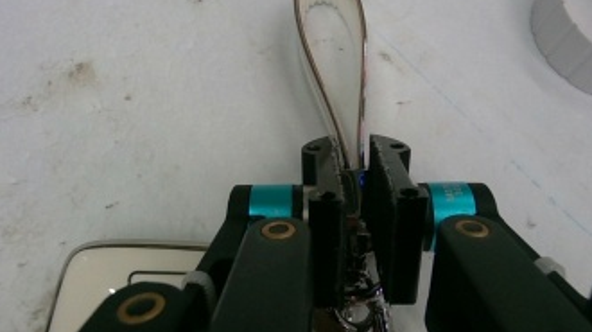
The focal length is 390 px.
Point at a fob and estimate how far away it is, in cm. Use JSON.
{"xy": [112, 273], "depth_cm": 9.6}
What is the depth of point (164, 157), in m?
0.113
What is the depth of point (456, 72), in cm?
12.8
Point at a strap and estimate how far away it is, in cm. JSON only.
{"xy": [329, 31], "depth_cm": 13.3}
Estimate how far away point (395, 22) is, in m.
0.135
